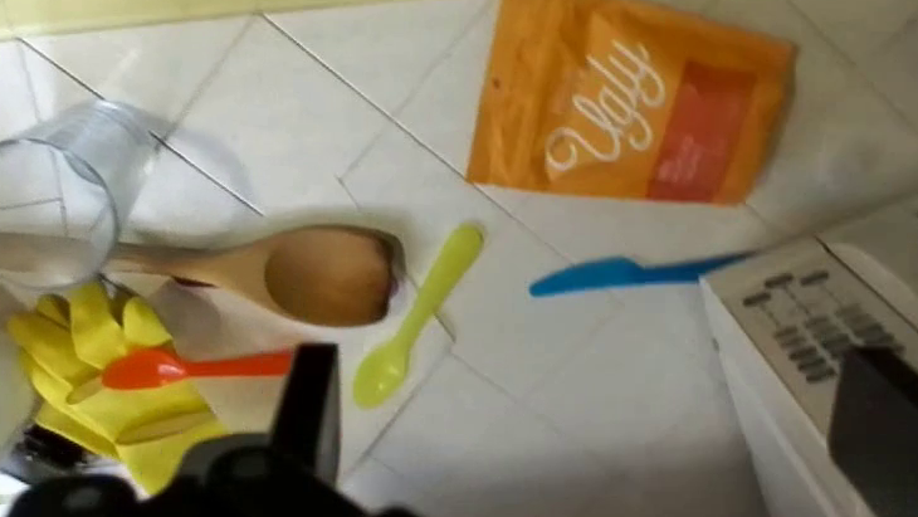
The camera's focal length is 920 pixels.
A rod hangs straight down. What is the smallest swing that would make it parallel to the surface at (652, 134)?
79 deg
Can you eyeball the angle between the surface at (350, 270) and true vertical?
67 deg
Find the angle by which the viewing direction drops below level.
65 deg
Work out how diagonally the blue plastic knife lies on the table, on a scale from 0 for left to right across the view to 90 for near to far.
5 deg
